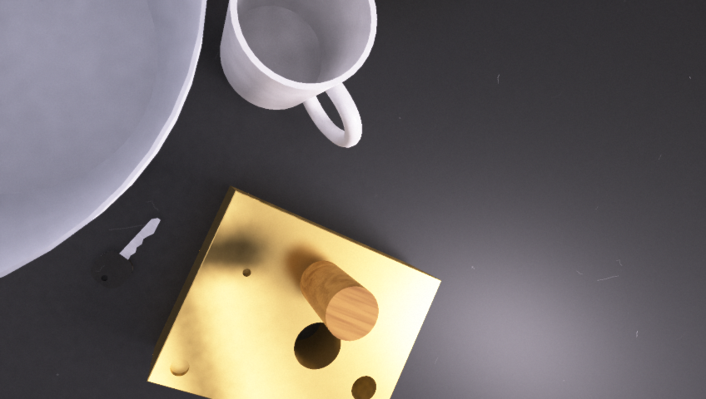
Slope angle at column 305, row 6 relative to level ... 90 deg
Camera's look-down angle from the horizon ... 71 deg
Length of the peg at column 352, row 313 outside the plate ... 6.1 cm
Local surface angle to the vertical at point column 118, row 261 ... 90 deg
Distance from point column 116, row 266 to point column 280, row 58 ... 17.4 cm
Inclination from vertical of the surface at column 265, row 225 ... 90 deg
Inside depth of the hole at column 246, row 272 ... 0.7 cm
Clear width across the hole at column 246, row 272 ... 0.5 cm
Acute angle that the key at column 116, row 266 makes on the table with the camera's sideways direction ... 47 deg
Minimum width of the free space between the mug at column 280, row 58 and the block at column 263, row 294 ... 5.1 cm
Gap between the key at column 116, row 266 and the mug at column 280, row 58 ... 9.8 cm
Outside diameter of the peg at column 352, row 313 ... 2.8 cm
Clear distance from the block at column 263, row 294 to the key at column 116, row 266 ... 3.1 cm
